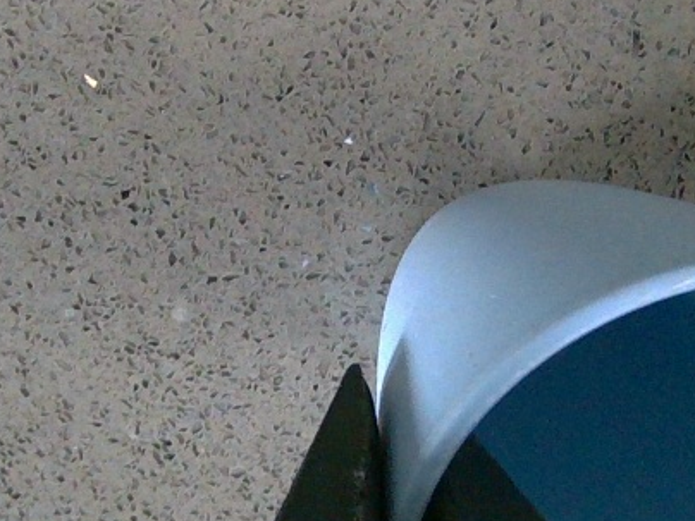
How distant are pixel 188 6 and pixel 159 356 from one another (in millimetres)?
95

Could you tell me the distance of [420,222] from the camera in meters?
0.19

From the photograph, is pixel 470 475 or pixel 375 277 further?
pixel 375 277

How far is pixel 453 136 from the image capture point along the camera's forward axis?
0.19 metres

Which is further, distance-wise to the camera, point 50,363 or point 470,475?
point 50,363

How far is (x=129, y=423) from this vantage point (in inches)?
7.45

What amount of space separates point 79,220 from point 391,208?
0.278 ft

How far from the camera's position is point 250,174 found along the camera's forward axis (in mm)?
185

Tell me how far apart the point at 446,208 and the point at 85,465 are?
4.83 inches

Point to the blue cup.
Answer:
(504, 291)

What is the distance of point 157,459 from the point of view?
0.627ft

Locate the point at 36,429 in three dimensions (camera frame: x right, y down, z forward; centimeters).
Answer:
(-8.6, 4.7, 18.7)

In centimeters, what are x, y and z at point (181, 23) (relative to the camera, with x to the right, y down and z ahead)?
(-4.4, -6.3, 17.9)

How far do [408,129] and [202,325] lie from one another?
0.08 metres

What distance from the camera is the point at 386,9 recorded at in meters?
0.18

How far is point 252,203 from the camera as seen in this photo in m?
0.19

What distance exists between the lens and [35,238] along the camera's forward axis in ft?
0.60
